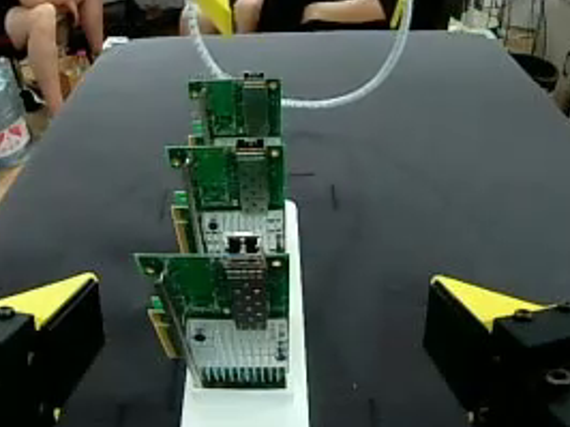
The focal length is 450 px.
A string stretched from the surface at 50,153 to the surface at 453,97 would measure 51 centimetres.
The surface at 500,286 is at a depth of 34 centimetres.
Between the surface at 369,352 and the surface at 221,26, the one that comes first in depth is the surface at 221,26.
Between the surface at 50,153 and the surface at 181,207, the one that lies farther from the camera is the surface at 50,153.
